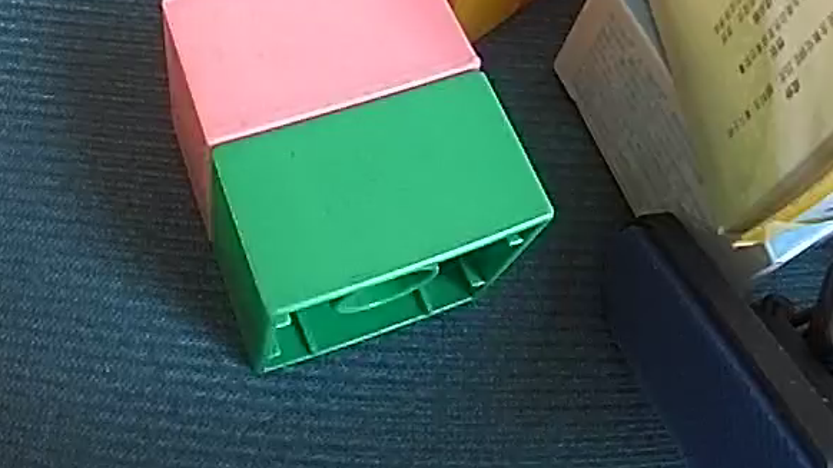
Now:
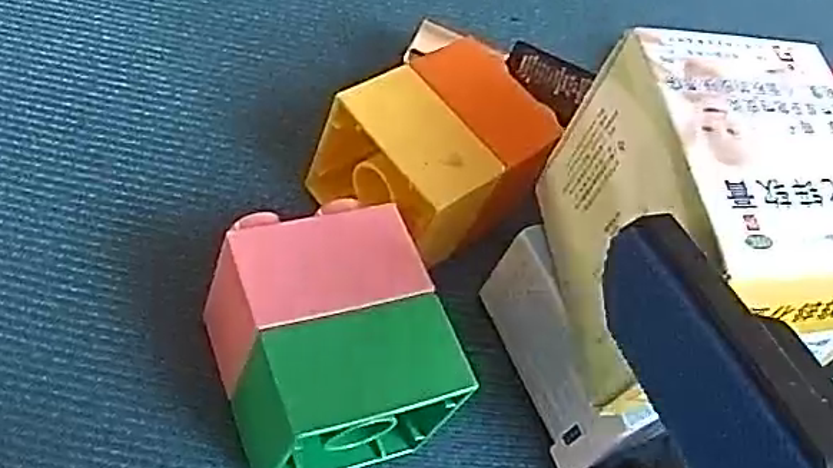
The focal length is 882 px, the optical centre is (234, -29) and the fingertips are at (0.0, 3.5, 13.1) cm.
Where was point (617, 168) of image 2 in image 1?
out of view
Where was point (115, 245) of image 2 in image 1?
[55, 40]
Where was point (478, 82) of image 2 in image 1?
out of view
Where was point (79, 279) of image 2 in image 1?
[9, 92]
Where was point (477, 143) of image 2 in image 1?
out of view
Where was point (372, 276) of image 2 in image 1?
[385, 52]
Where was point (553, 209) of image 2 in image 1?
out of view
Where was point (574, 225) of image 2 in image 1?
out of view
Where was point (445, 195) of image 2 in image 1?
out of view
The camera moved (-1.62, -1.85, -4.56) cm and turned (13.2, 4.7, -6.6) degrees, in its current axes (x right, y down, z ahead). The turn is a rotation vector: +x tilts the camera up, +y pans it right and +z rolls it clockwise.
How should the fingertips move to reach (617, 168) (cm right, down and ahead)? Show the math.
Match in image 1: out of view, so can't triangulate
Estimated depth ≈ 13.3 cm
Right of the camera ≈ 6.3 cm
Down from the camera ≈ 3.3 cm
From the fingertips = (right, down, depth) - fingertips = (6.3, 3.3, 13.3) - (0.0, 3.5, 13.1) = (6.3, -0.2, 0.2) cm
Between the fingers? no
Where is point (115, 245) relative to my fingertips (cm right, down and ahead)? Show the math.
Match in image 1: (55, 40)
Lens distortion: small
Without the rotation = (55, 40) rotated by (-13.2, -4.7, 6.6) degrees = (-51, 228)
Disparity in x = -51 - 115 = -166 px
Pixels from centre = -51 - 234 = -285 px
Depth = (focal length * move right - pixels from centre * move ahead) / disparity = (882 * (-1.62) - (-285) * (-4.56)) / (-166) = (-1428.84 - 1299.6) / (-166) = -2728.44 / (-166) = 16.4 cm
Right of the camera ≈ -2.3 cm
Down from the camera ≈ 5.3 cm
From the fingertips = (right, down, depth) - fingertips = (-2.3, 5.3, 16.4) - (0.0, 3.5, 13.1) = (-2.3, 1.8, 3.3) cm
Between the fingers? no
